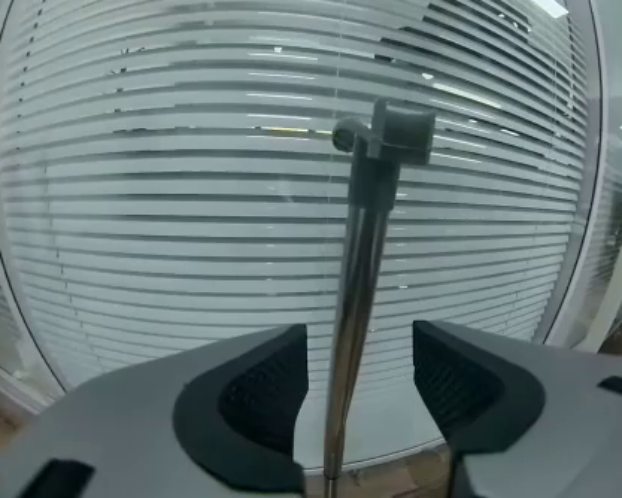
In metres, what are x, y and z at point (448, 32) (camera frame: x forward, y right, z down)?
(0.157, 0.148, -0.255)

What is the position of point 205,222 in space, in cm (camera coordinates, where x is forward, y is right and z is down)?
(23.4, -11.1, -2.5)

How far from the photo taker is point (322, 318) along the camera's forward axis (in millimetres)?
286

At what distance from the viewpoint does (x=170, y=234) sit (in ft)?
0.78

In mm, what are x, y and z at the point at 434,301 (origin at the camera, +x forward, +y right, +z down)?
(293, 174, 82)

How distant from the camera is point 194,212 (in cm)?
22.9

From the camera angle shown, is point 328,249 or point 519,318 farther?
point 519,318

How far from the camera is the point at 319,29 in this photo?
163 mm

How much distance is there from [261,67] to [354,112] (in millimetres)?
102

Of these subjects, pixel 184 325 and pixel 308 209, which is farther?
pixel 184 325

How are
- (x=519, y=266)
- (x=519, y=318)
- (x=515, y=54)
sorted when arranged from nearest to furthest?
(x=515, y=54), (x=519, y=266), (x=519, y=318)

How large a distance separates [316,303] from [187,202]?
0.18m

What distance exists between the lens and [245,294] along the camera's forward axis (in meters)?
0.27

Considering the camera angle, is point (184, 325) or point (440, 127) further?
point (184, 325)

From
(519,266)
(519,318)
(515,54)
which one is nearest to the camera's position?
(515,54)

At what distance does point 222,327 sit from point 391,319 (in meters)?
0.22

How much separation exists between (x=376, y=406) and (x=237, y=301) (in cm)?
32.9

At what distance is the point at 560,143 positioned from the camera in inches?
8.12

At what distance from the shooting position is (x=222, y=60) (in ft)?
0.57

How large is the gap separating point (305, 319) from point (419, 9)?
1.318 ft

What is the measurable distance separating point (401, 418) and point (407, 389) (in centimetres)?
11.9

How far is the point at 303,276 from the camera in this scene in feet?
0.86

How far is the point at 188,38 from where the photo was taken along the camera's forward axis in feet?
0.53
